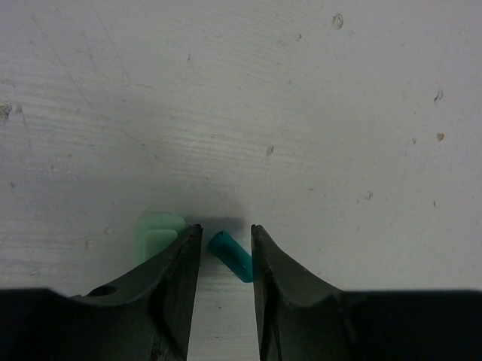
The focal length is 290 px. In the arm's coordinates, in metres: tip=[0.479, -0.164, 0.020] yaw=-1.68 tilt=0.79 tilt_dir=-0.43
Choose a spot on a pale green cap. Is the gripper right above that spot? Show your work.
Pale green cap: at (160, 233)
Where the gripper would land: (225, 227)
Offset right in the picture ~ -0.033 m
Offset up in the picture ~ 0.002 m
Picture right, in the arm's axes = (cos(yaw), sin(yaw)) = (cos(-1.68), sin(-1.68)) = (-0.109, -0.994)
Picture up, in the arm's axes = (-sin(yaw), cos(yaw)) = (0.994, -0.109)
Move = offset right * picture right + offset up * picture up = -0.033 * (-0.109, -0.994) + 0.002 * (0.994, -0.109) = (0.006, 0.033) m
Target = tip + move = (0.479, -0.164) + (0.006, 0.033) = (0.485, -0.131) m
Length of the move = sqrt(0.006**2 + 0.033**2) = 0.034 m
Lined up (within 0.02 m)? 0.034 >= 0.02, so no
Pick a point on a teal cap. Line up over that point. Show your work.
Teal cap: at (230, 256)
Where the gripper would land: (225, 227)
Offset right in the picture ~ 0.002 m
Offset up in the picture ~ -0.015 m
Picture right, in the arm's axes = (cos(yaw), sin(yaw)) = (cos(-1.68), sin(-1.68)) = (-0.109, -0.994)
Picture up, in the arm's axes = (-sin(yaw), cos(yaw)) = (0.994, -0.109)
Move = offset right * picture right + offset up * picture up = 0.002 * (-0.109, -0.994) + (-0.015) * (0.994, -0.109) = (-0.015, 0.000) m
Target = tip + move = (0.479, -0.164) + (-0.015, 0.000) = (0.464, -0.164) m
Length of the move = sqrt((-0.015)**2 + 0.000**2) = 0.015 m
Already lined up (within 0.02 m)? 0.015 < 0.02, so yes
